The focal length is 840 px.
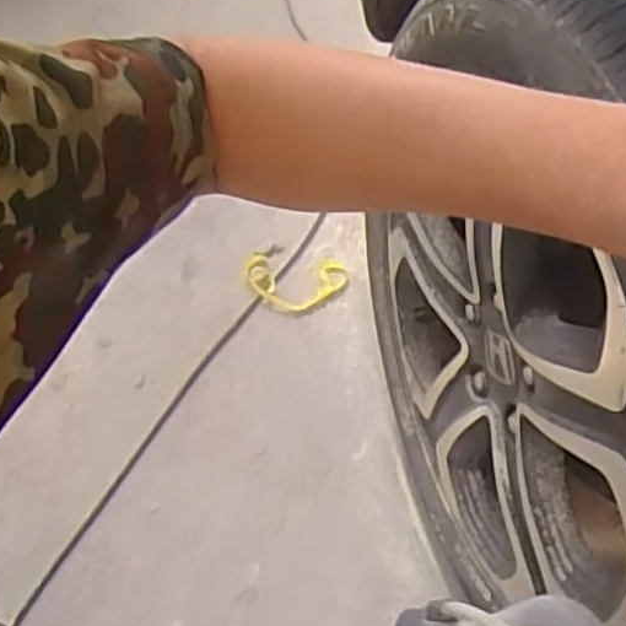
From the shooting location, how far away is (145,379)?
1.05 meters

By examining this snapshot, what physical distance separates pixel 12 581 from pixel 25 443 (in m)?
0.16

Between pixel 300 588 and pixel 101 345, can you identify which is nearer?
pixel 300 588

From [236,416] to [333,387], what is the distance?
12.5 cm

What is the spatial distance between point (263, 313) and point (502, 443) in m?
0.45

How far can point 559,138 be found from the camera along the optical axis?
1.097 feet

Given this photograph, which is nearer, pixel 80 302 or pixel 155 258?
pixel 80 302

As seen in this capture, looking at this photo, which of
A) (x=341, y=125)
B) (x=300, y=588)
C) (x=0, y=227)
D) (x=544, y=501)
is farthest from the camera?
(x=300, y=588)

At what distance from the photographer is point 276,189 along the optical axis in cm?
42.4

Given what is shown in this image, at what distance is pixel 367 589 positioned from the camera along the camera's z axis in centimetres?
92.9

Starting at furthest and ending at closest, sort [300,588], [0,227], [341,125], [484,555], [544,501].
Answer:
1. [300,588]
2. [484,555]
3. [544,501]
4. [341,125]
5. [0,227]

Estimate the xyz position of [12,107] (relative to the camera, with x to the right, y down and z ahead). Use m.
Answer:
(-0.117, -0.080, 0.324)

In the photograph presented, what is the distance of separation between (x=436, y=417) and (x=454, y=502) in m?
0.09

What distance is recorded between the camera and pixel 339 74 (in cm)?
38.8

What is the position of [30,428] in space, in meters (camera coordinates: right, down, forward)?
(-0.343, 0.141, 1.024)

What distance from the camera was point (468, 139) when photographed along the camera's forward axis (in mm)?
355

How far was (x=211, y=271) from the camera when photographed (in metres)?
1.14

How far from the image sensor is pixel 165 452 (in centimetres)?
100.6

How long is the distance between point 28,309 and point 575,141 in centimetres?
24.2

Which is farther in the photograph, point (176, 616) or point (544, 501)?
point (176, 616)

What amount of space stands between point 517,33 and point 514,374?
281 millimetres

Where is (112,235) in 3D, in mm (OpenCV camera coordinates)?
(-90, -35, 377)

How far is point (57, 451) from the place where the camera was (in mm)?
1010
